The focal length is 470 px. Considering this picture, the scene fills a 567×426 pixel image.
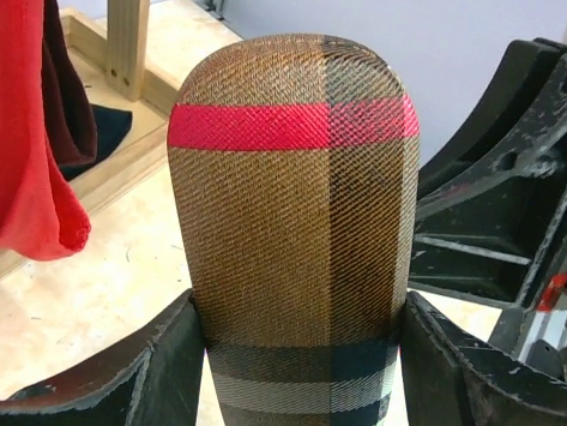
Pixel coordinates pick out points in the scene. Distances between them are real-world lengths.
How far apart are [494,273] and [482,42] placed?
548 mm

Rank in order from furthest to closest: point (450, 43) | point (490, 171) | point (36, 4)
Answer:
point (450, 43) > point (36, 4) > point (490, 171)

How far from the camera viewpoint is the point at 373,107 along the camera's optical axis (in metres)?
0.10

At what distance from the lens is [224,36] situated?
79.0 centimetres

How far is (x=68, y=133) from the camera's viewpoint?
0.29 meters

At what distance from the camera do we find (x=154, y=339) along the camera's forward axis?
10.2 cm

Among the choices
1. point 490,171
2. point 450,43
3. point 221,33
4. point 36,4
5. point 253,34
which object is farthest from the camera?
point 253,34

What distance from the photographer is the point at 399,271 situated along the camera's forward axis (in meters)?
0.12

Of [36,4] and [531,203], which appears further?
[36,4]

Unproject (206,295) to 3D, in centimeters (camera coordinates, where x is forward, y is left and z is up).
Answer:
(12.6, 2.1, -2.2)

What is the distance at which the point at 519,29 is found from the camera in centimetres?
61.0

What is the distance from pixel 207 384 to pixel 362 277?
1.145 ft

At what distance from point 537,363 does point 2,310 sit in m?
0.58

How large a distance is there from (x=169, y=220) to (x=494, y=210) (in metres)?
0.40

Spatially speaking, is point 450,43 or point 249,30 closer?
point 450,43

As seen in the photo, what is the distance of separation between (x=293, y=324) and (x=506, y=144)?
0.367 feet

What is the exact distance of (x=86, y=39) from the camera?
62.3 cm

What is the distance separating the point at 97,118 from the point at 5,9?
349mm

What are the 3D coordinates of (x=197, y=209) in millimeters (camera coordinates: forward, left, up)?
(114, 21, 1)

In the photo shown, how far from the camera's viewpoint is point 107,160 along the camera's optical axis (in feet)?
1.60

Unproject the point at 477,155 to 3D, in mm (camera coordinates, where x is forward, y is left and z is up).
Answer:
(191, -80, 24)

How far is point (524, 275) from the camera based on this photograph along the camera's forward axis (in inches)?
7.37

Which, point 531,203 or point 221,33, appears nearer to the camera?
point 531,203
